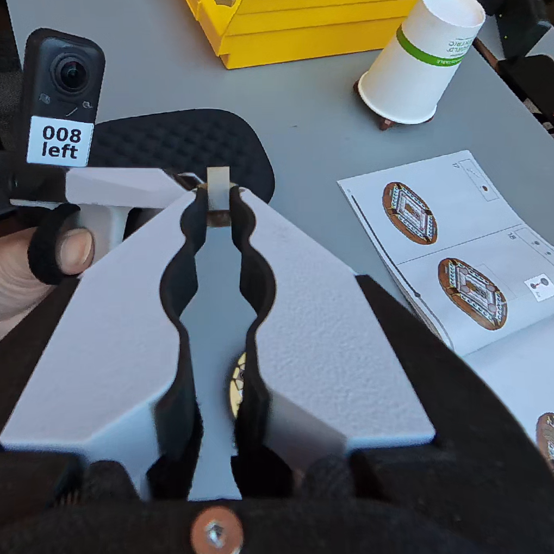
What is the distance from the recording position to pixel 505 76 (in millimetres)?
613

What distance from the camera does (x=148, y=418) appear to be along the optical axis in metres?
0.069

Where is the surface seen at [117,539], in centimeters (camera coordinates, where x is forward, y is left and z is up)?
(5.2, 1.9, -3.0)

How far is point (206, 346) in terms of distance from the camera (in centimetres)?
34.3

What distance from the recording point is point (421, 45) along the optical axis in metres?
0.414

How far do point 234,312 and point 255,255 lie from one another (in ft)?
0.862

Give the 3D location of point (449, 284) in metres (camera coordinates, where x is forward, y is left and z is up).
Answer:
(0.419, -0.149, -0.002)

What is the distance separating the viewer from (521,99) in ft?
1.997

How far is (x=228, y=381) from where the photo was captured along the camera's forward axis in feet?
1.109

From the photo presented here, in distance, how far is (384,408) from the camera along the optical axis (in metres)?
0.074

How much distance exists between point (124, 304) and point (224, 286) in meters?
0.282

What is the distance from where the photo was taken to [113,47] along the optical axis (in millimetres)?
441

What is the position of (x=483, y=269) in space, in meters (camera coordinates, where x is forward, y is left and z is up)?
(0.437, -0.186, 0.011)

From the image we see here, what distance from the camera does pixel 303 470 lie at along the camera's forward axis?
0.078 meters
